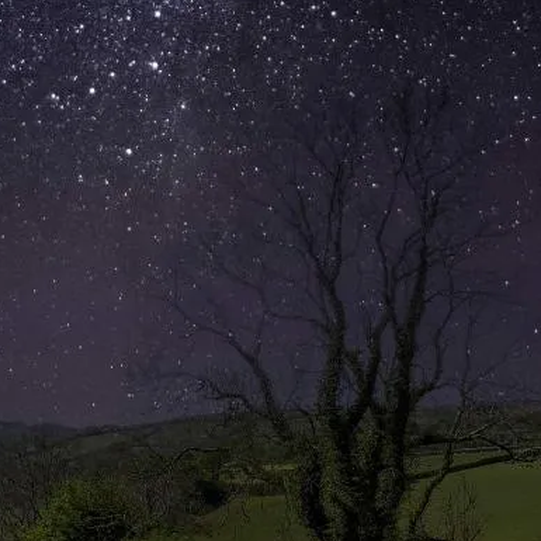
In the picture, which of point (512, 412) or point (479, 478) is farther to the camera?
point (479, 478)

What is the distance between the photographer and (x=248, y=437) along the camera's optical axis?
27129mm

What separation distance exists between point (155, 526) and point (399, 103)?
15.9 metres

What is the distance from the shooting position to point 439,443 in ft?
88.6

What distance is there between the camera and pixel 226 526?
28.5 m

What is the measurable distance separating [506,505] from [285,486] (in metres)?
27.2

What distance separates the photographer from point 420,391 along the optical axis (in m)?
26.5

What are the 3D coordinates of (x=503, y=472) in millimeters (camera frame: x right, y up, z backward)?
(13732, -11919, -55994)

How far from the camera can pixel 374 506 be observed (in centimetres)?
2541

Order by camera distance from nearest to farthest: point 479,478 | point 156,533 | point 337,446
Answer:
point 337,446
point 156,533
point 479,478

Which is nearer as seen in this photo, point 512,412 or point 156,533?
point 512,412

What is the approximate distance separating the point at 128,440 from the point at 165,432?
126cm

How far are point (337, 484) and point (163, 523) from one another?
9.27m

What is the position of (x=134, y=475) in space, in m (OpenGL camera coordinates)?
(-3.92, -5.90, -27.45)

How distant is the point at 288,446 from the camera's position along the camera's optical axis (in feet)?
86.7

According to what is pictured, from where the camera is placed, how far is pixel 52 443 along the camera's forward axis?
52110 millimetres

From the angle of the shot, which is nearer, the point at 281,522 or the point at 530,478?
the point at 281,522

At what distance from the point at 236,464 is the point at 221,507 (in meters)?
1.60

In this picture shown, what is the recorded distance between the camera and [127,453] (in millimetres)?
35105

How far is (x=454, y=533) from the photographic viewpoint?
26646mm

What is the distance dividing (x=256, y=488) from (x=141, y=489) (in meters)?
3.67

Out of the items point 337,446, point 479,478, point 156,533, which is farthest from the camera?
point 479,478

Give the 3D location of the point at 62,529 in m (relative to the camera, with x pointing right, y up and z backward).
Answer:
(-8.38, -10.42, -38.40)
